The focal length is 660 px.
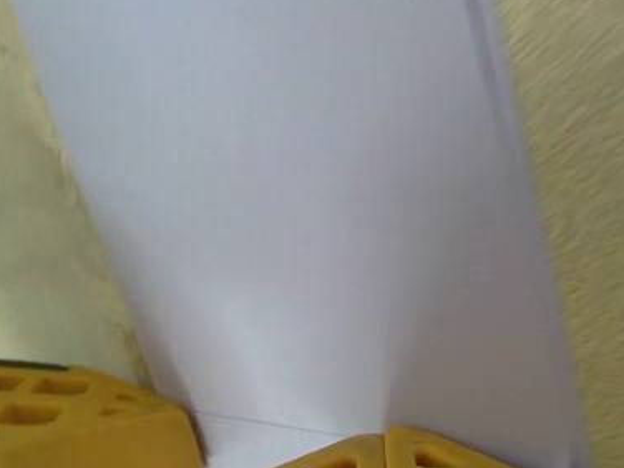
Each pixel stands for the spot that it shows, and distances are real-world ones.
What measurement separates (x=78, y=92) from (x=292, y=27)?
0.06m

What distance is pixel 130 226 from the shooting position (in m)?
0.13

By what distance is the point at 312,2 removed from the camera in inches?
3.08

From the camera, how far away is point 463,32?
6.4 centimetres

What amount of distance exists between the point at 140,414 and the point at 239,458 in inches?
0.82

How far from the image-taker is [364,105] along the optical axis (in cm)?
7.7

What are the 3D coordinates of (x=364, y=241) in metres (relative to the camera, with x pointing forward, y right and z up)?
(0.085, 0.007, -0.001)

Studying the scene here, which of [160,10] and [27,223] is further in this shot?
[27,223]

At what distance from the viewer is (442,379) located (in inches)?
3.23

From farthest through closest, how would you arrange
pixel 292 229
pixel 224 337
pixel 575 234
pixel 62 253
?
1. pixel 62 253
2. pixel 224 337
3. pixel 292 229
4. pixel 575 234

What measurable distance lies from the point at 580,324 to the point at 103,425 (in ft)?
0.30

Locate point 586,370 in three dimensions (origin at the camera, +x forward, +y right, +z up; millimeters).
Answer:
(66, 29, -14)

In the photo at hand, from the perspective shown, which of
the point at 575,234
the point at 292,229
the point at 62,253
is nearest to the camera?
the point at 575,234

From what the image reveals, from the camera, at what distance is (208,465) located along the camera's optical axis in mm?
139

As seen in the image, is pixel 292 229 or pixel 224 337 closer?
pixel 292 229

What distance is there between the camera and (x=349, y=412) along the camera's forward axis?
3.88 inches

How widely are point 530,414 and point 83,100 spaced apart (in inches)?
3.85

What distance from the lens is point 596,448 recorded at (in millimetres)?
68

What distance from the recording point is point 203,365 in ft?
0.42

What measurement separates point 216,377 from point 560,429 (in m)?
0.07

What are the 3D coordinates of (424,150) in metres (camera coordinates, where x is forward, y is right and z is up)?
(0.073, 0.013, 0.009)

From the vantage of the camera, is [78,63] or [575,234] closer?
[575,234]

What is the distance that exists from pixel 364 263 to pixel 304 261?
0.01 metres
